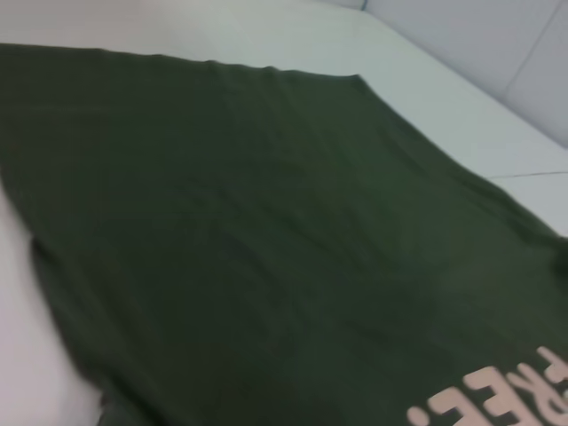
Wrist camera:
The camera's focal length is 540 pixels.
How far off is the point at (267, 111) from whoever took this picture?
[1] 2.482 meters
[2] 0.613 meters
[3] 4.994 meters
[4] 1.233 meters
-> 2
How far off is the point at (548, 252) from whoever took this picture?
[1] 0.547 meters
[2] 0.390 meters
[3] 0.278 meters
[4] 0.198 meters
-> 1
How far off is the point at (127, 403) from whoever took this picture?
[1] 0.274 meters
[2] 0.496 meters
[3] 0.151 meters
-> 1
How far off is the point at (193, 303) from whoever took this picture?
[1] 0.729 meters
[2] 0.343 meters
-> 2
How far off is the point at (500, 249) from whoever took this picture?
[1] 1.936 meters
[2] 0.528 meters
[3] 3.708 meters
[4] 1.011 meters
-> 2
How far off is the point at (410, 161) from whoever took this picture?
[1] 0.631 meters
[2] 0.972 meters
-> 1
